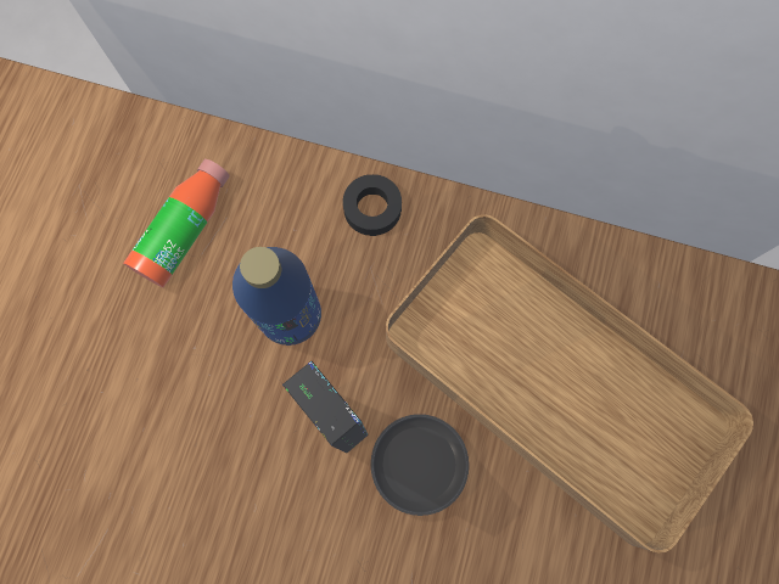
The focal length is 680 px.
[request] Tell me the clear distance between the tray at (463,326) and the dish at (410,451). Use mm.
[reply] 22 millimetres.
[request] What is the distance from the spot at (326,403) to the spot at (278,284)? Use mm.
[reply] 115 millimetres.
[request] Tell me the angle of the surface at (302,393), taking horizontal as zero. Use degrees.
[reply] 0 deg.
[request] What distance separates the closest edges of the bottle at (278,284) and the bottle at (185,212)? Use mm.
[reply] 85 millimetres.
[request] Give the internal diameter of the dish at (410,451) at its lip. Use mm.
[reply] 87 millimetres.
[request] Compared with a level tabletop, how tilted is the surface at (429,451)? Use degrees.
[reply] 0 deg.
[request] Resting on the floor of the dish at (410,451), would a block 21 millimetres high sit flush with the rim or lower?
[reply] Nope.
